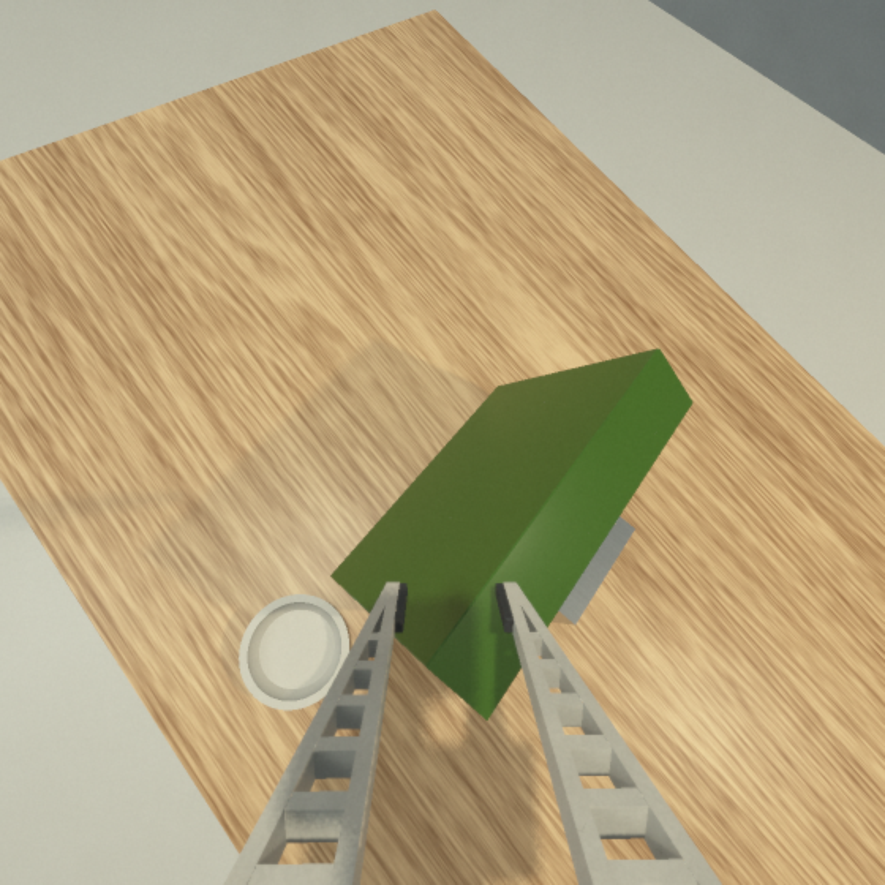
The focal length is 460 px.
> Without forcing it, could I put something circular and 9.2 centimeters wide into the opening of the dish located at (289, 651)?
Nope.
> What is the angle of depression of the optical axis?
~69°.
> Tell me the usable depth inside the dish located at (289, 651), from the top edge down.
~0.8 centimeters.
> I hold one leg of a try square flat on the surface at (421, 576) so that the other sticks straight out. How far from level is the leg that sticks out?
~25°.
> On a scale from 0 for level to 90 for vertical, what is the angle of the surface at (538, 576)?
~25°.
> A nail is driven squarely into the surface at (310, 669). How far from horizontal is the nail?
~90°.
